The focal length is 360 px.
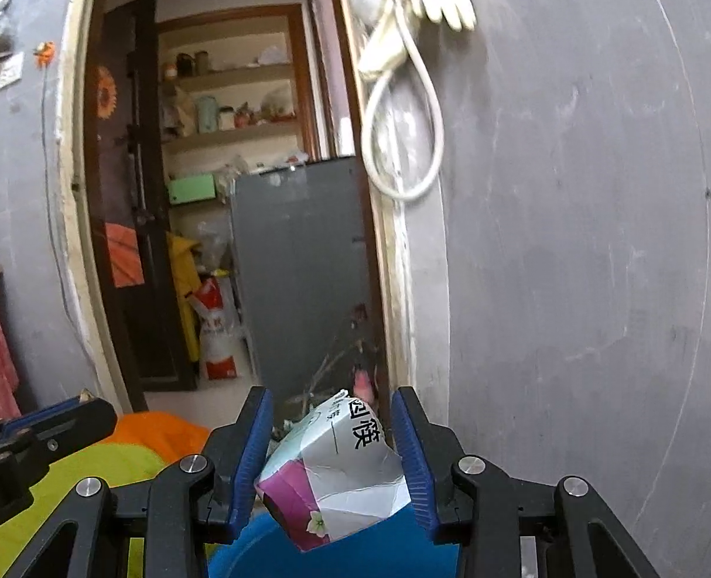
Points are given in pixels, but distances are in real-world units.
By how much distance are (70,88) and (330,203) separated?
2.751ft

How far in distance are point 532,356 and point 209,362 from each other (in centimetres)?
144.7

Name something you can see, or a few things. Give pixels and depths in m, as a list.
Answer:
- crushed paper carton (337,475): 0.089 m

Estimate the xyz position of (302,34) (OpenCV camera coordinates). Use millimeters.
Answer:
(-277, -1503, 1720)

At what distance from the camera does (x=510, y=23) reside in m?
0.419

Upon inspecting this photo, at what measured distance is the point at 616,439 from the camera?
14.52 inches

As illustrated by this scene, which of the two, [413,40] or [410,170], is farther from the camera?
[410,170]

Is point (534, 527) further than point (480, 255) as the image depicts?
No

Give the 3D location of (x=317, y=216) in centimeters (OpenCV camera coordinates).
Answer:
(-11.7, -22.9, 111.6)

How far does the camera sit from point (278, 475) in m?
0.083

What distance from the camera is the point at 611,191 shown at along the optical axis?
35.5 cm

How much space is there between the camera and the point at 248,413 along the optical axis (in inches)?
3.83

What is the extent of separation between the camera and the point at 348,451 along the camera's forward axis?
0.298 feet

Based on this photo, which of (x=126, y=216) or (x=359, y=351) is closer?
(x=359, y=351)

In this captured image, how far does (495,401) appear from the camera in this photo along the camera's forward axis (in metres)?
0.686

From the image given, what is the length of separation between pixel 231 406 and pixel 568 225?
1346 mm

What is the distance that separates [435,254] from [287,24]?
6.231ft

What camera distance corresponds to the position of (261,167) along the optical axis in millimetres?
1880
